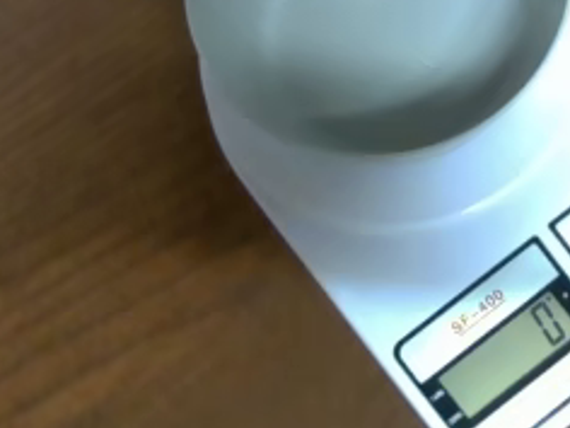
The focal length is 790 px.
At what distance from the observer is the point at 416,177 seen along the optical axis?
0.27 m

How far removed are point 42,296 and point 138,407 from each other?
0.200 feet

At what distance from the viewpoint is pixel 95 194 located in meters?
0.34

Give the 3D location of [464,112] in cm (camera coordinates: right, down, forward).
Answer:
(6.2, -3.5, 26.6)

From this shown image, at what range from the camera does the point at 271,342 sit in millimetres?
312

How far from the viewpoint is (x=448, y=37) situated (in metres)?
0.28

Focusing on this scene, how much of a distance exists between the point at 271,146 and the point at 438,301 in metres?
0.08

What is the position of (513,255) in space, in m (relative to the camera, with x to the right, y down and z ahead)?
(0.083, 0.015, 0.276)

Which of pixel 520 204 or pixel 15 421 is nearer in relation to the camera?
pixel 520 204

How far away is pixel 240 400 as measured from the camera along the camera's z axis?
0.31m

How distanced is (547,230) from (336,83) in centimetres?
9.2

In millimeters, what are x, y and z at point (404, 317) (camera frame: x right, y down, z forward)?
(43, 37, 279)

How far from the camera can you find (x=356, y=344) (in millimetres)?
303

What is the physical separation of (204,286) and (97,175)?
66 mm

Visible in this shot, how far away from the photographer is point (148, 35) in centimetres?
35.5

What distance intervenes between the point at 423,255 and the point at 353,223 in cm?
2.8

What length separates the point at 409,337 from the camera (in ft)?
0.91

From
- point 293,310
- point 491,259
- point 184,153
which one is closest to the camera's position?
point 491,259

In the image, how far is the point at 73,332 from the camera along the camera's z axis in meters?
0.33

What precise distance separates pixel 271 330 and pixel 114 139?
10.4 centimetres

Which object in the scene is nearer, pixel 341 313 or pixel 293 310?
pixel 341 313

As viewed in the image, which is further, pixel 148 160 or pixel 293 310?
pixel 148 160

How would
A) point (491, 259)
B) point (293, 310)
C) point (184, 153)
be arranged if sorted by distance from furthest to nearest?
point (184, 153)
point (293, 310)
point (491, 259)
